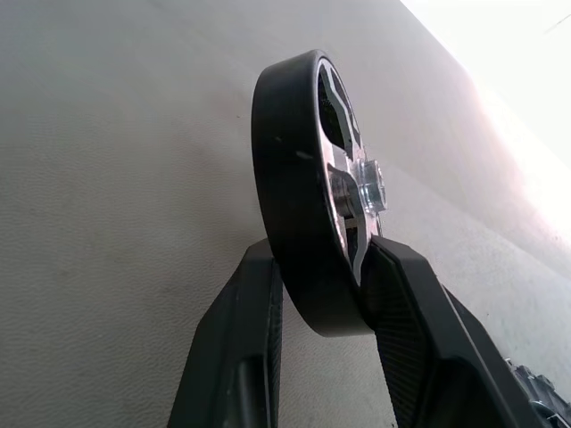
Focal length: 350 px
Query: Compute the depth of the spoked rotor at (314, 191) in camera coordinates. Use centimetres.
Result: roughly 7 centimetres
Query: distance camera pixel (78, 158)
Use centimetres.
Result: roughly 10 centimetres
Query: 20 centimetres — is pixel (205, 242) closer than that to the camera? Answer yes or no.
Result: yes
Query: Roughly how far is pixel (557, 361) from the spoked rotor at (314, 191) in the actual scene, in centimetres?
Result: roughly 28 centimetres
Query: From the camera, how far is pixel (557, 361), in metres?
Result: roughly 0.25 metres
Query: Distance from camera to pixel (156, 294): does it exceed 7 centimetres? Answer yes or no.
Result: yes
